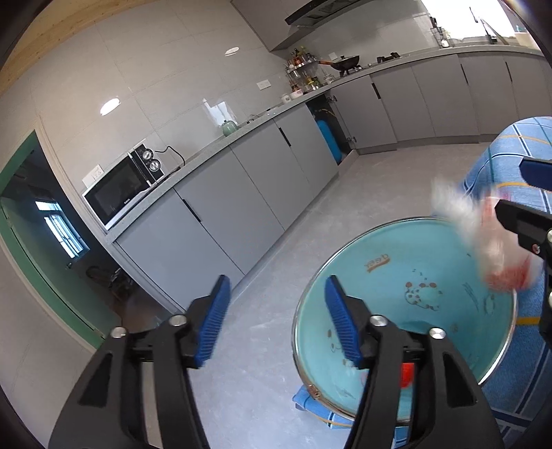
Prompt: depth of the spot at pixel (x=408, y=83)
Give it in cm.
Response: 112.5

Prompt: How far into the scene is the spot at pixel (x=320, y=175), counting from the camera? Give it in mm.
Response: 1581

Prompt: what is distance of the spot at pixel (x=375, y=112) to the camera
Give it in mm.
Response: 1512

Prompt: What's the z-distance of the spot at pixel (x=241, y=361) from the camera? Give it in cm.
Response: 83.2

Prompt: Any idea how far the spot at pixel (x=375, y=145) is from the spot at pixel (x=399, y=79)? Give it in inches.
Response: 27.9

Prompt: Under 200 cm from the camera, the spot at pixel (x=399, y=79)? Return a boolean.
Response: True

